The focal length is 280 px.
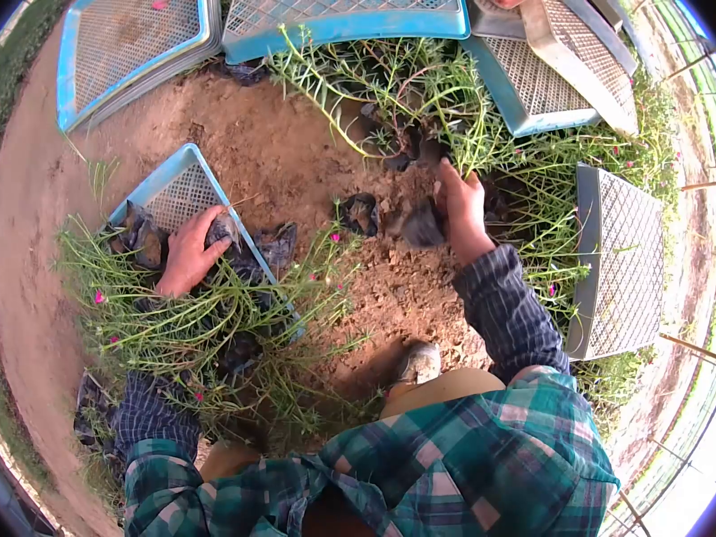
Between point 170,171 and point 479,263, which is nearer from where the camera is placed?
point 479,263

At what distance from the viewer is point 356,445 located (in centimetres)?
22.8

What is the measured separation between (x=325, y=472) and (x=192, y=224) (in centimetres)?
39.7

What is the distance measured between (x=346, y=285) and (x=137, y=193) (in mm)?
454

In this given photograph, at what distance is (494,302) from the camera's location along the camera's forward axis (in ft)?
1.098

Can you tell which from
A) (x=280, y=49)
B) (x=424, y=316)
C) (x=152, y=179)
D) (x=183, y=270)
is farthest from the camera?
(x=424, y=316)

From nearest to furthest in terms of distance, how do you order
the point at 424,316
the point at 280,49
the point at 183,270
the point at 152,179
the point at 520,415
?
the point at 520,415 → the point at 280,49 → the point at 183,270 → the point at 152,179 → the point at 424,316

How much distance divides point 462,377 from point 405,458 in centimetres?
10.4

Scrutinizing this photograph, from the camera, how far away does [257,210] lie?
1.617 ft

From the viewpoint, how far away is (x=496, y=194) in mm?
507

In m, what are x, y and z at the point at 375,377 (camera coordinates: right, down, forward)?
(0.039, 0.240, 0.573)

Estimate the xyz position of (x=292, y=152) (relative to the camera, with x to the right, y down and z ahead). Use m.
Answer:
(-0.125, -0.220, 0.484)

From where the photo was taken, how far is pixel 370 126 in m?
0.456

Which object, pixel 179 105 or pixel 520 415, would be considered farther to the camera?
pixel 179 105

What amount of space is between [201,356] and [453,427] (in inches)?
11.88

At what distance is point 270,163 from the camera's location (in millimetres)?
480

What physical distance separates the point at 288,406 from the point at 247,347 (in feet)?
0.455

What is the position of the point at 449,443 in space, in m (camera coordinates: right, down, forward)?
(0.069, 0.131, 0.168)

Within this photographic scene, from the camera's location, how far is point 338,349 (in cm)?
55.6

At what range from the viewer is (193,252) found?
36.6 cm

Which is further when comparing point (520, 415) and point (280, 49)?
point (280, 49)

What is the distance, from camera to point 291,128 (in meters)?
0.474

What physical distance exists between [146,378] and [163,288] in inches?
5.23
